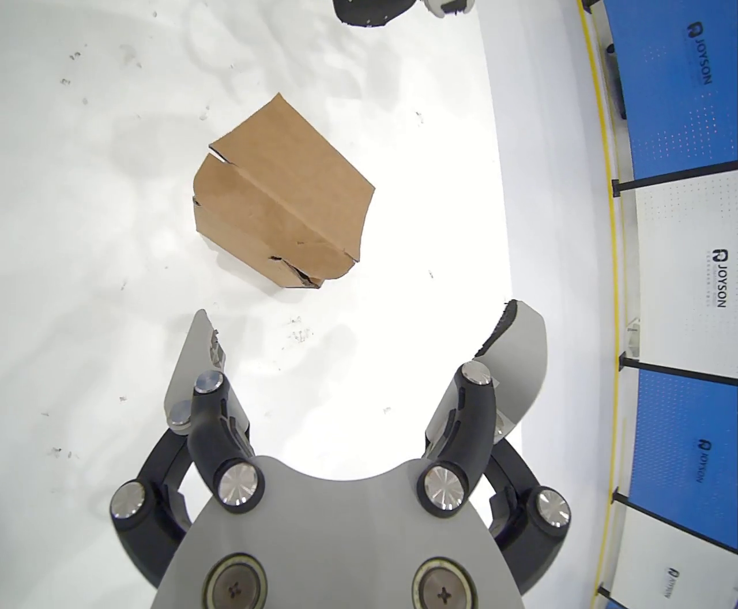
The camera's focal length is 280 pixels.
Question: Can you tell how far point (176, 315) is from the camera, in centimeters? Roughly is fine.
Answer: 21 centimeters or so.

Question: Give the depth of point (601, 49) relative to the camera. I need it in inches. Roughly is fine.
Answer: Roughly 65 inches.

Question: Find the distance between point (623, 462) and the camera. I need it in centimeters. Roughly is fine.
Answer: The camera is 220 centimeters from point (623, 462).

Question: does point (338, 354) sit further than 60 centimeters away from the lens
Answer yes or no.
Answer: No

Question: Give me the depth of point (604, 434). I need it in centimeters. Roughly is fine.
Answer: Roughly 204 centimeters from the viewpoint.

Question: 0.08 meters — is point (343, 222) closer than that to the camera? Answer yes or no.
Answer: No

